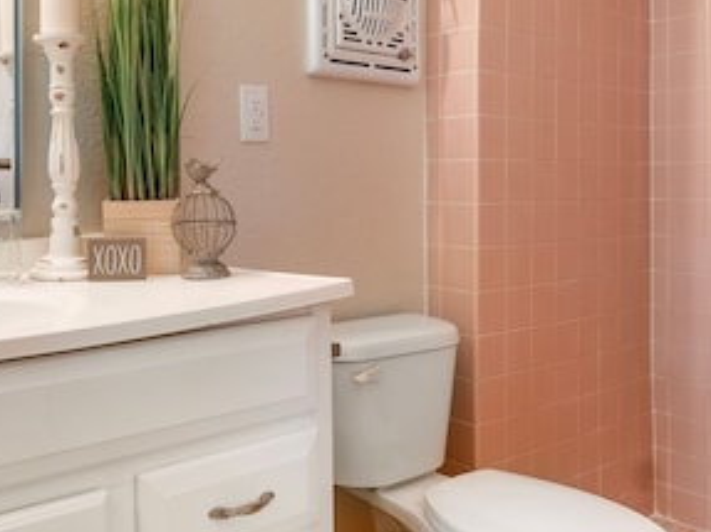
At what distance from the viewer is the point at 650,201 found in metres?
2.56

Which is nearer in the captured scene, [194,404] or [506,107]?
[194,404]

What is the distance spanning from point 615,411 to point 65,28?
6.13 feet

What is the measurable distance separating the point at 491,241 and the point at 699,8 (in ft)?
3.43

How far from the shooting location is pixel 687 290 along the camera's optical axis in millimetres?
2523

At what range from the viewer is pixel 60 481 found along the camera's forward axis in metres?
0.84

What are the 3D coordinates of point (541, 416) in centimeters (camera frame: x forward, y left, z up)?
(215, -44, -37)

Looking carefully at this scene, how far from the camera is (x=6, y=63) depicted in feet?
4.26

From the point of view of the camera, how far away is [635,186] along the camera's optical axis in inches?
98.1

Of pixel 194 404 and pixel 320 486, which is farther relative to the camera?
pixel 320 486

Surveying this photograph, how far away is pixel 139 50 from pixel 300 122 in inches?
18.2

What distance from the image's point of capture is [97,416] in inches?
33.8

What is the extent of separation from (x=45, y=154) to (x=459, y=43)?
3.46 feet

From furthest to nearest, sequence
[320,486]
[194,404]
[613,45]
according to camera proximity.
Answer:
[613,45] → [320,486] → [194,404]

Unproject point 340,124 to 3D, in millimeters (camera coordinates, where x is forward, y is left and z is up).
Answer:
(1799, 41, 328)

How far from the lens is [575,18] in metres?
2.21

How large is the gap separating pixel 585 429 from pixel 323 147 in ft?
3.65

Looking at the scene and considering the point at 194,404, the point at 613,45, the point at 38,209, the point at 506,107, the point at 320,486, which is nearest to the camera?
the point at 194,404

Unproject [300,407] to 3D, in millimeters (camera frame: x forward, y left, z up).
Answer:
(1138, 85, -199)

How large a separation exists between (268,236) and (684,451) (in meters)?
1.53

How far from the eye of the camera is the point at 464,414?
1961 mm

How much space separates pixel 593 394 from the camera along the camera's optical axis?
234 cm
